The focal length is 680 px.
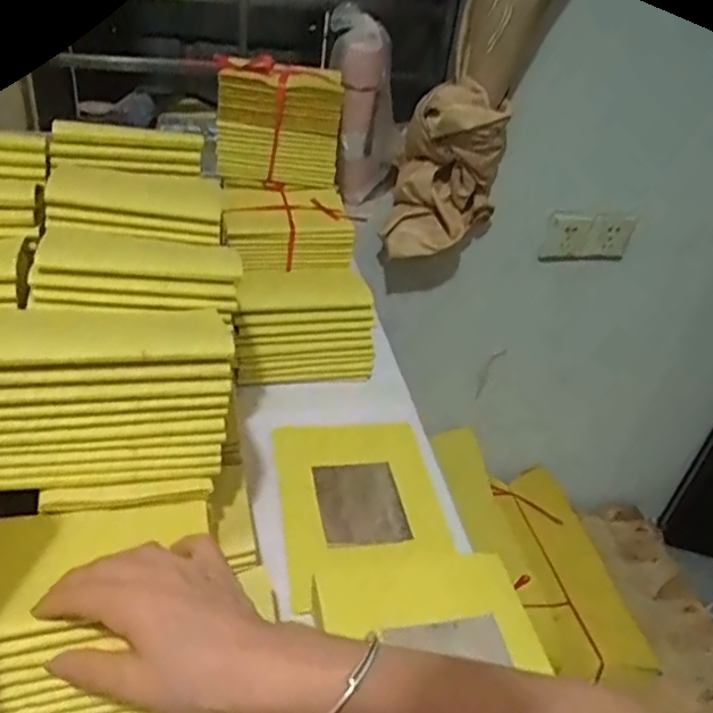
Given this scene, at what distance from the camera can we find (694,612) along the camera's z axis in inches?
64.17

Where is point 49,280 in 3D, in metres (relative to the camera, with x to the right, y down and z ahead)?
(-0.243, -0.060, 0.538)

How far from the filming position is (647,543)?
172.9cm

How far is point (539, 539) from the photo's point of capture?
1479mm

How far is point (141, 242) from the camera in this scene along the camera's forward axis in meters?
0.590

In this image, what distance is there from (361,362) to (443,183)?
387mm

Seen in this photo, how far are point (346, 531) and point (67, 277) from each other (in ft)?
1.120

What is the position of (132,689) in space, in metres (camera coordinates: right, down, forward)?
(-0.111, 0.165, 0.337)

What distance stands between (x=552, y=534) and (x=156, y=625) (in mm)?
1278

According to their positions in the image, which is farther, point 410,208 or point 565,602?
point 565,602

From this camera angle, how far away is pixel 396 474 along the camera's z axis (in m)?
0.719

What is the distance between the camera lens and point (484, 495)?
4.301ft

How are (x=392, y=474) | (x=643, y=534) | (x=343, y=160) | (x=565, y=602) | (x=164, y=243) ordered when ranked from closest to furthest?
(x=164, y=243)
(x=392, y=474)
(x=343, y=160)
(x=565, y=602)
(x=643, y=534)

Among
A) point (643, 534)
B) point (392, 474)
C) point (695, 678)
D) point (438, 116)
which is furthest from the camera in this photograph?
point (643, 534)

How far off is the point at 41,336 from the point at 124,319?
64mm

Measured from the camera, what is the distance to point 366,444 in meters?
0.735

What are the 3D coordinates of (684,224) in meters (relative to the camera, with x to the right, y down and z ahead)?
(0.133, -0.054, 0.277)

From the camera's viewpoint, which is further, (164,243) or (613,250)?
(613,250)

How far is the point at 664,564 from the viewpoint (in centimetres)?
170.7

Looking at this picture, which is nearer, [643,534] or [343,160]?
[343,160]

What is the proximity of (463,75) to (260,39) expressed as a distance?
114.0 cm

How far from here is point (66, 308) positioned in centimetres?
54.5

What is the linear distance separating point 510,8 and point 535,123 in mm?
178
